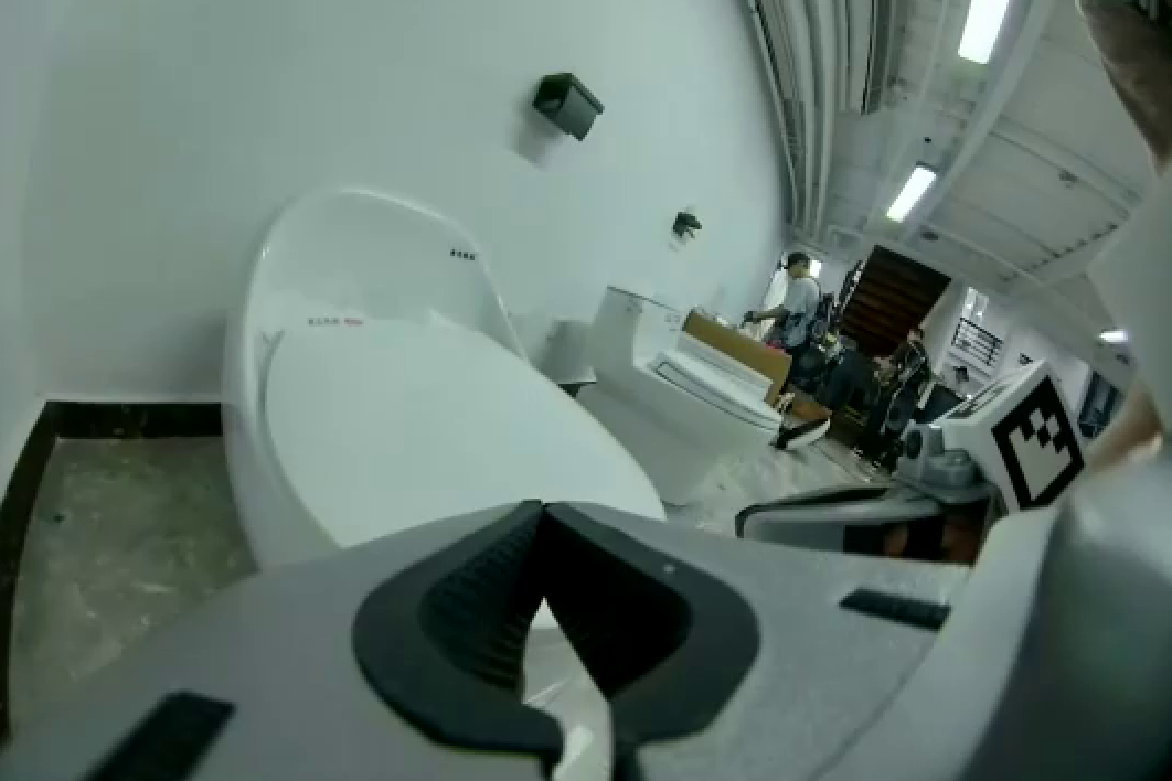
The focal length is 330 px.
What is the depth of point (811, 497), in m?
0.14
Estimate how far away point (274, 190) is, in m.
0.52
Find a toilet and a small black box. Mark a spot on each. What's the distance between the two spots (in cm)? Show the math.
Toilet: at (685, 409), depth ≈ 99.4 cm
Small black box: at (561, 95), depth ≈ 77.2 cm
Gap in the image plane ≈ 96.0 cm
Depth gap = 99.4 - 77.2 = 22.2 cm
Straight-line distance = √(gap in the image plane² + depth gap²) = √(96.0² + 22.2²) = 98.5 cm
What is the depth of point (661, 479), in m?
1.10
